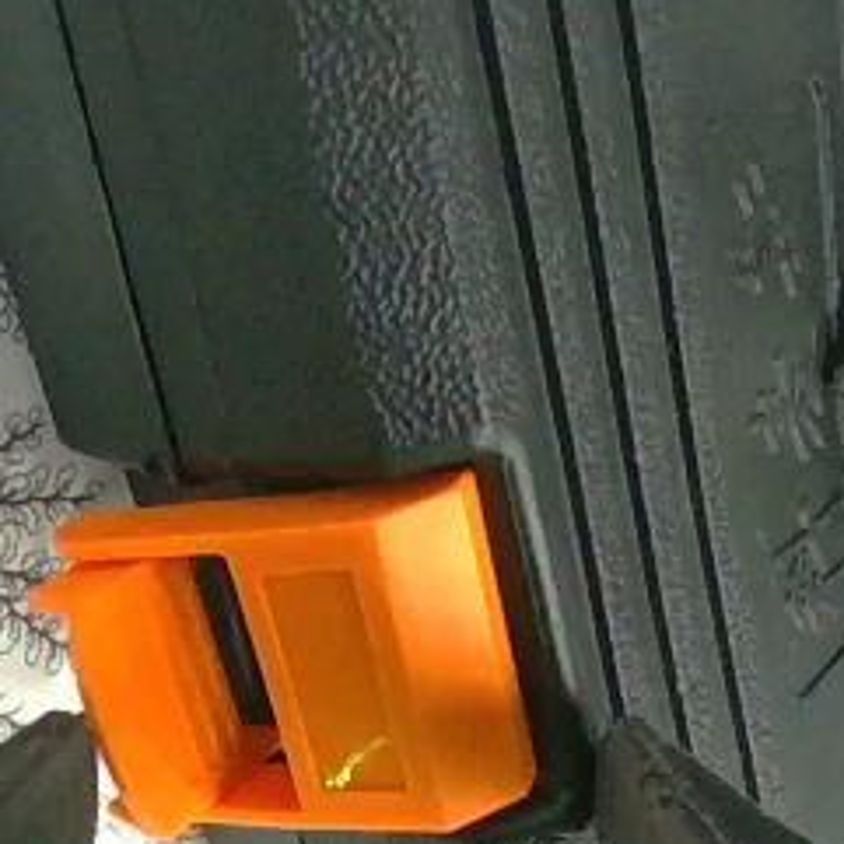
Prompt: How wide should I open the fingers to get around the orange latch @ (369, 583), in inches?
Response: 1.8

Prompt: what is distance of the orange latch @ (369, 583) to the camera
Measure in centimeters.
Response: 13.1

